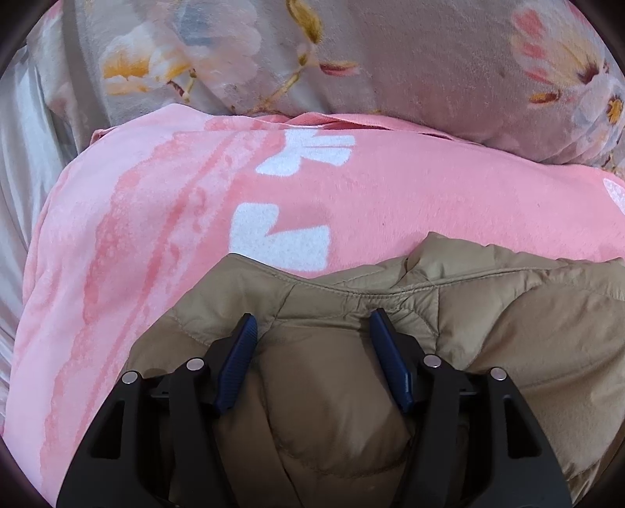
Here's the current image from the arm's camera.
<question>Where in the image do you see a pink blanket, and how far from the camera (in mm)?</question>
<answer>156,235, 178 millimetres</answer>
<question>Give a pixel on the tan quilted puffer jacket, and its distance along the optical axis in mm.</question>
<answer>352,352, 100 millimetres</answer>
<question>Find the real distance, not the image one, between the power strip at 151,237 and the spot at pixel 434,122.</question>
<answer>There isn't a power strip in this view.</answer>
